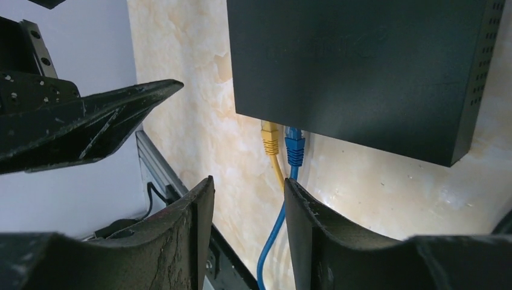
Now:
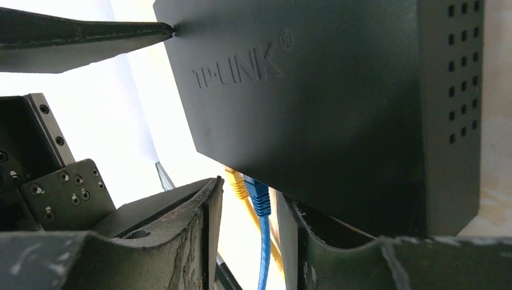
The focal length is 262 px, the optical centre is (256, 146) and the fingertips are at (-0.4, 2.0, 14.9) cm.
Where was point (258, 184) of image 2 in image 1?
[300, 140]
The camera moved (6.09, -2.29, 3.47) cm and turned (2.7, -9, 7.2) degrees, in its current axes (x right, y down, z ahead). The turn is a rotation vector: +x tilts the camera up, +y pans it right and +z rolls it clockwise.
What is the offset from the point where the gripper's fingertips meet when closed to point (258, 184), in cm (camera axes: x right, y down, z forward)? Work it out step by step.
Match in image 1: (300, 140)
Lens distortion: small
Without the rotation = (300, 140) rotated by (-2.7, 9, -7.2) degrees = (343, 144)
Parallax in x = 343 - 258 = 85 px
Pixels from centre = 343 - 256 = 87 px
Depth = (focal length * move right - pixels from centre * move ahead) / parallax = (262 * 6.09 - 87 * 3.47) / 85 = (1595.58 - 301.89) / 85 = 1293.69 / 85 = 15.2 cm
Right of the camera = (x - centre x) * depth / focal length = (258 - 256) * 15.2 / 262 = 0.1 cm
Down from the camera = (y - centre y) * depth / focal length = (184 - 146) * 15.2 / 262 = 2.2 cm
Offset = (right, down, depth) - fingertips = (0.1, 2.2, 15.2) - (-0.4, 2.0, 14.9) = (0.5, 0.2, 0.3) cm
Would closing now pinch that exact spot? yes
